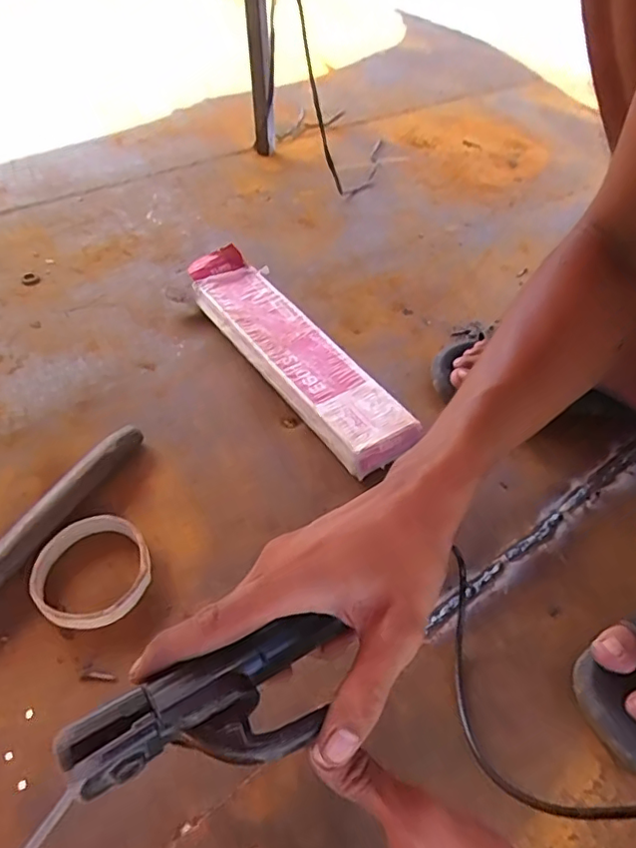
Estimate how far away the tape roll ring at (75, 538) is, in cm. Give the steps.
Opposite edges: (30, 572), (152, 572)
Real span: about 9.6 cm
Apparent span = 152 - 30 = 122 px
Focal length: about 570 px
Distance = focal length * real span / apparent span = 570 * 9.6 / 122 = 44.9 cm
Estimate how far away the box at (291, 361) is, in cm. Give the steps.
Opposite edges: (196, 259), (396, 459)
Real span: about 30.7 cm
Apparent span = sqrt((396 - 196)^2 + (459 - 259)^2) = 283 px
Distance = focal length * real span / apparent span = 570 * 30.7 / 283 = 61.8 cm
